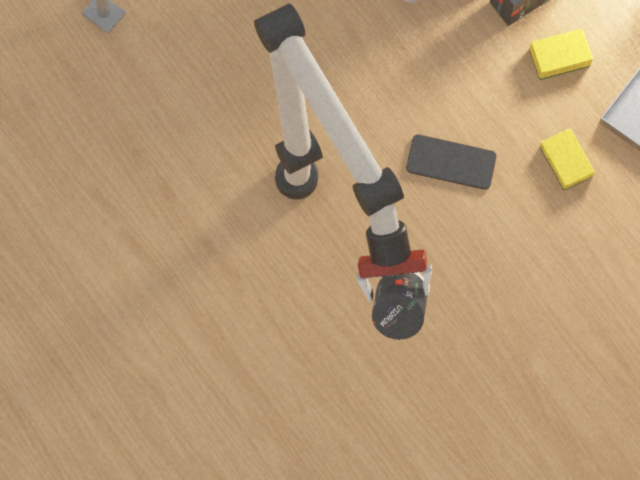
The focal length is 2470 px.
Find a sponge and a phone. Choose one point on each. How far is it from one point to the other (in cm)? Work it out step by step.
Sponge: at (560, 54), depth: about 463.8 cm
Phone: at (451, 161), depth: about 459.4 cm
Difference across the image: about 29.0 cm
Depth difference = 463.8 - 459.4 = 4.4 cm
Straight-line distance = sqrt(difference across the image^2 + depth difference^2) = sqrt(29.0^2 + 4.4^2) = 29.3 cm
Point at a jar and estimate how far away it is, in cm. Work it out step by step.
Location: (399, 306)
Edges: (394, 338), (404, 274)
Span in the image = sqrt((404 - 394)^2 + (338 - 274)^2) = 65 px
True span: about 11.2 cm
Depth = focal length * true span / span in the image = 2470 * 11.2 / 65 = 425.6 cm
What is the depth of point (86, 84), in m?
4.62
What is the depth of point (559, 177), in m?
4.58
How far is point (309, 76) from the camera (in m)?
4.08
